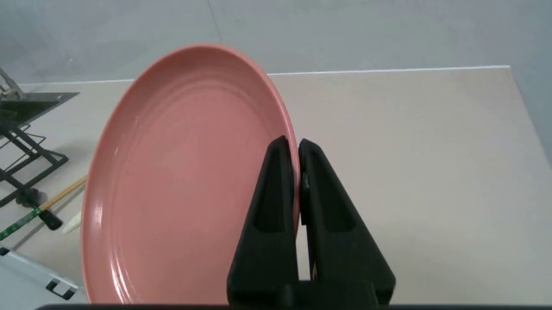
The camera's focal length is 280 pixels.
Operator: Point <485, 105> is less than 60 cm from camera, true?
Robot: yes
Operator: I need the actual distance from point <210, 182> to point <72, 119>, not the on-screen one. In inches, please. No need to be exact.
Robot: 33 in
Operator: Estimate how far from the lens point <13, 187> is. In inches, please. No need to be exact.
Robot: 23 in
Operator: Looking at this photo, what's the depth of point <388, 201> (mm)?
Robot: 343 mm
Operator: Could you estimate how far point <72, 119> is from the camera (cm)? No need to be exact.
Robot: 78 cm
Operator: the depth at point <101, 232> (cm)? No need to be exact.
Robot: 17 cm
